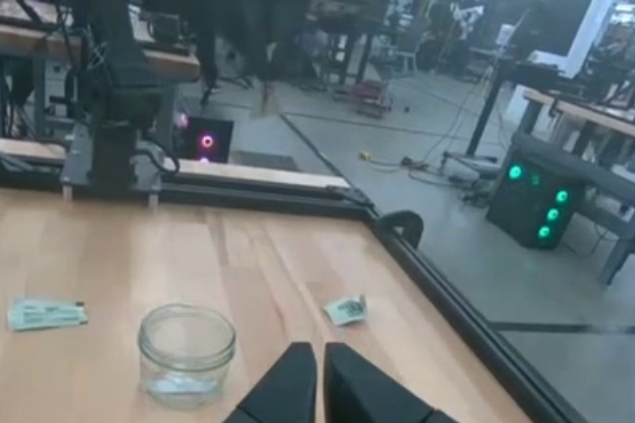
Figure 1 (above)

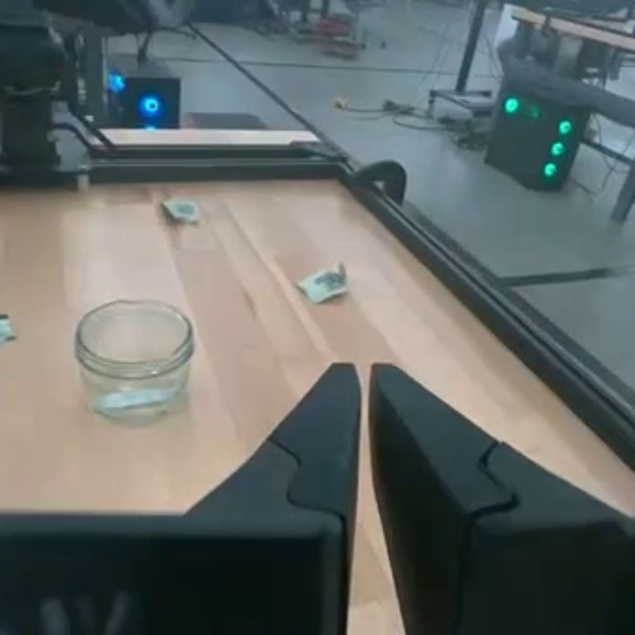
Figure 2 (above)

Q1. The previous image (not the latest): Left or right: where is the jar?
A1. left

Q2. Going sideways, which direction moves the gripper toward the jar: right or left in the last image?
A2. left

